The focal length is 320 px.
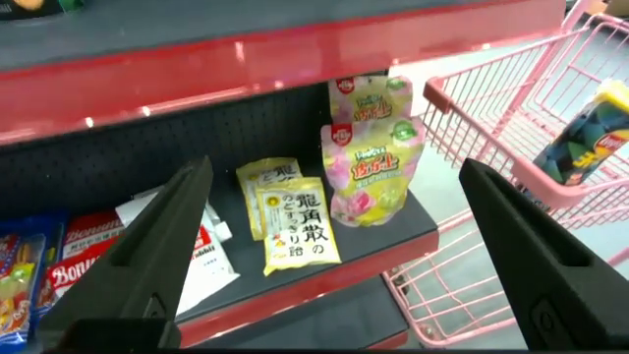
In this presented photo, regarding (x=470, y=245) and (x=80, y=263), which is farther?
(x=470, y=245)

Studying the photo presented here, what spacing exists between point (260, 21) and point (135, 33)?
0.086 m

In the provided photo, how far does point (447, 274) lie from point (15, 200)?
3.780ft

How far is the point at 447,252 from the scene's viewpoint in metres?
1.158

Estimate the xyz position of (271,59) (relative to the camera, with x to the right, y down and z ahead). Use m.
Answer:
(-0.030, -0.088, 0.229)

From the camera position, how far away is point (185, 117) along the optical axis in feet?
1.913

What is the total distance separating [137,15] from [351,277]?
496mm

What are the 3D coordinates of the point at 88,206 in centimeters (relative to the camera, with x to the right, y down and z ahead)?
(-44.4, 4.5, 63.5)

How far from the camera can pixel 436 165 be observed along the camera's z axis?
58.80 inches

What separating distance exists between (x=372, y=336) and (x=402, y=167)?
538 millimetres

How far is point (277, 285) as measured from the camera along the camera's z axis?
21.20 inches

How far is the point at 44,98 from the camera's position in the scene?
0.643 feet

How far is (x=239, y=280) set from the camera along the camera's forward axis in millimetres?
541

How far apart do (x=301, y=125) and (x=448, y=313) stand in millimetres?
749

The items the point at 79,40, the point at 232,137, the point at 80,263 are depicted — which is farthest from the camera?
the point at 232,137

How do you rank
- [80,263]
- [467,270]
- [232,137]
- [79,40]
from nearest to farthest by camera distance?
[79,40] < [80,263] < [232,137] < [467,270]

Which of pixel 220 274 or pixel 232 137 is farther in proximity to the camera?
pixel 232 137

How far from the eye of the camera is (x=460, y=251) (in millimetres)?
1161

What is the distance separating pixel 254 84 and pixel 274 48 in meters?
0.029

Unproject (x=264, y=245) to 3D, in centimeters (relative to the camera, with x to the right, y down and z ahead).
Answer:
(-8.6, 10.8, 56.6)

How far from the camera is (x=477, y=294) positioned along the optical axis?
105.1 cm

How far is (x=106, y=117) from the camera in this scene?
0.211m

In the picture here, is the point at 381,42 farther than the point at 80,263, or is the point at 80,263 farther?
the point at 80,263
